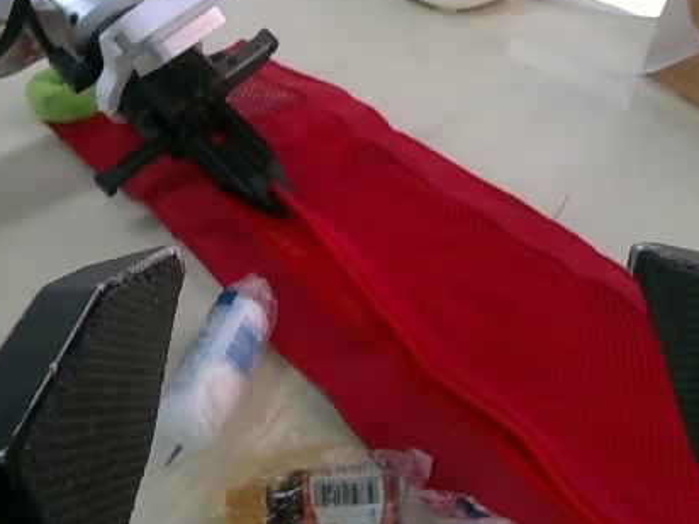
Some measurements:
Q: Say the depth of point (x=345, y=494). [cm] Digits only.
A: 23.6
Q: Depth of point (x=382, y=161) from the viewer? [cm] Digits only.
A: 39.7
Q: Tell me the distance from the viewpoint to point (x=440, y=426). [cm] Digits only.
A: 27.0
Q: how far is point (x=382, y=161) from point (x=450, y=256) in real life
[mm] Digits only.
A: 88
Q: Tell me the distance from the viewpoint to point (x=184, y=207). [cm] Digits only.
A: 36.7
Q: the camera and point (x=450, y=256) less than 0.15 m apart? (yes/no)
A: No.
